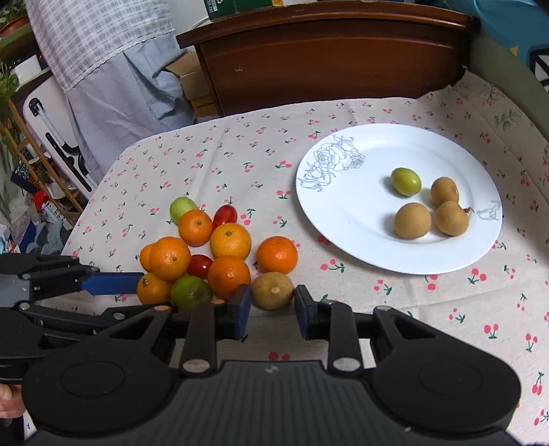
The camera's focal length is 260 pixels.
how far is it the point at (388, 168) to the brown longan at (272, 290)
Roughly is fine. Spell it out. One hundred eighty millimetres.
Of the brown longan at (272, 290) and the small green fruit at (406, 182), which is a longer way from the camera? The small green fruit.
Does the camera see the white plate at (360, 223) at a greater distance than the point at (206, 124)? No.
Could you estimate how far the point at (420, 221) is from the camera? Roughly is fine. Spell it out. One hundred sixty-five millimetres.
